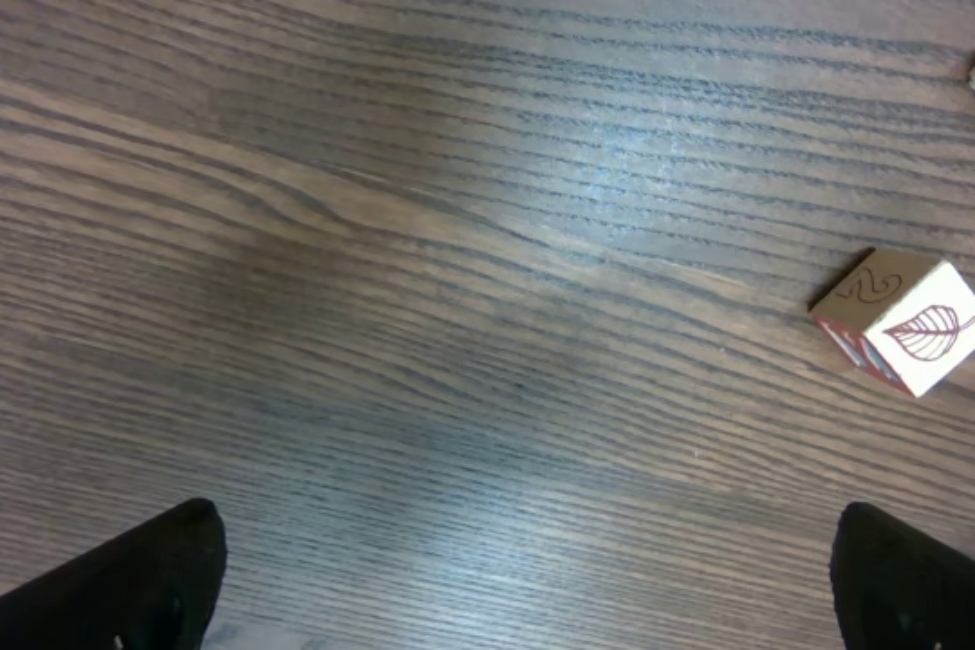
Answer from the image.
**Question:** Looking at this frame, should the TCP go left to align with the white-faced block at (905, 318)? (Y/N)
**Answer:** N.

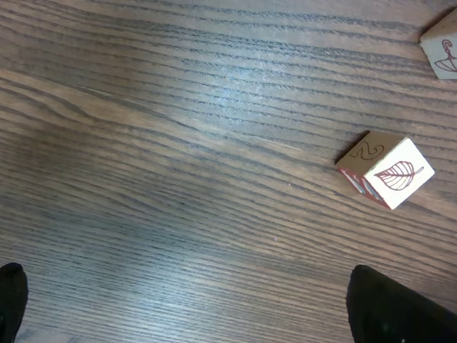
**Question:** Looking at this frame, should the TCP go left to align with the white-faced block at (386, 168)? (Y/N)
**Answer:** N.

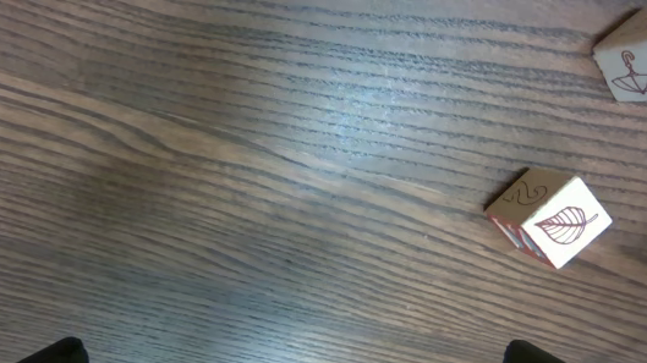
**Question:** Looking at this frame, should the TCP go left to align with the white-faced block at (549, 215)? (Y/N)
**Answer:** N.

